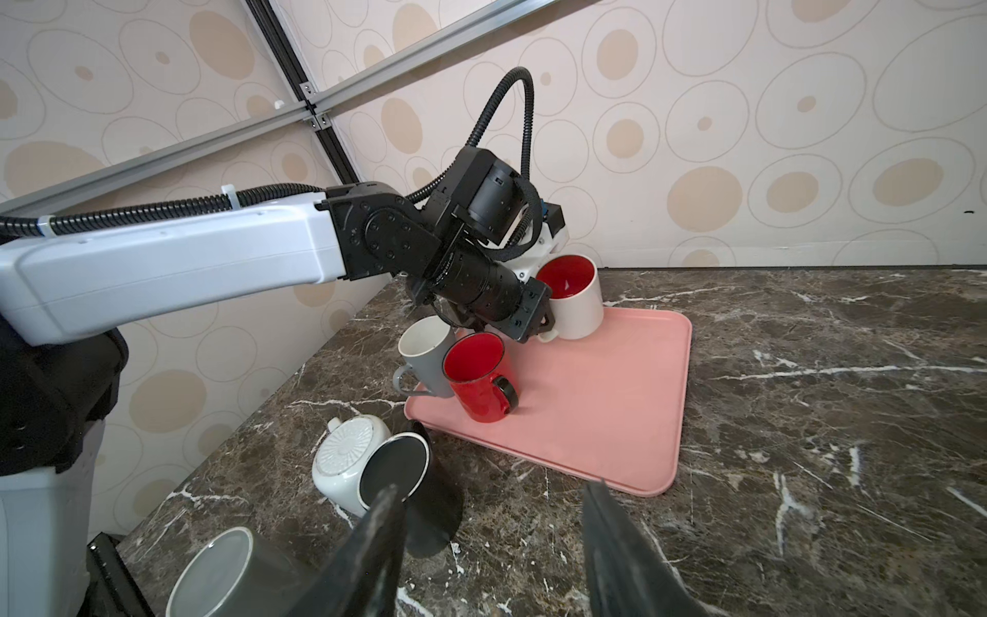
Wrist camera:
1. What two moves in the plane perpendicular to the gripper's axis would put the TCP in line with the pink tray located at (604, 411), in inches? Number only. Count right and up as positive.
+5.4, -8.5
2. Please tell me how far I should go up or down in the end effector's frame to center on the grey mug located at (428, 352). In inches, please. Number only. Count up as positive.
-6.9
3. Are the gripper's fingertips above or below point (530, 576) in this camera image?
above
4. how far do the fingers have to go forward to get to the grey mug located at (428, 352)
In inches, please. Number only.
13.0
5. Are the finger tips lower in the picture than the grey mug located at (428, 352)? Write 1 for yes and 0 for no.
1
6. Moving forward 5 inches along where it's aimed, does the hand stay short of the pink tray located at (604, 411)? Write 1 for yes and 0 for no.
1
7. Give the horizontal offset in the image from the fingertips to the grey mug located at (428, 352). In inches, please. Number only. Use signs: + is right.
-3.5
